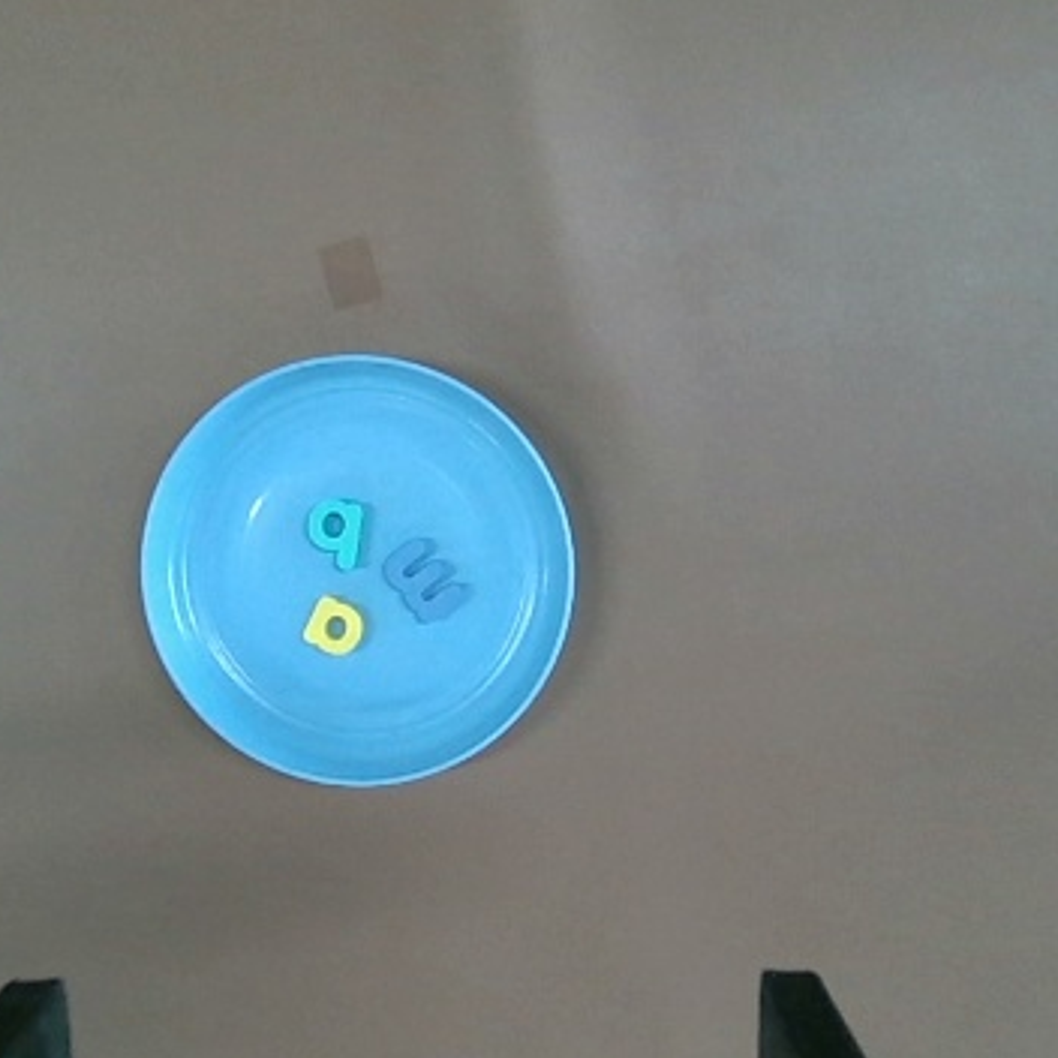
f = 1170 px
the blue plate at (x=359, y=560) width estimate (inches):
8
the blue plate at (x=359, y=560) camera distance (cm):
55
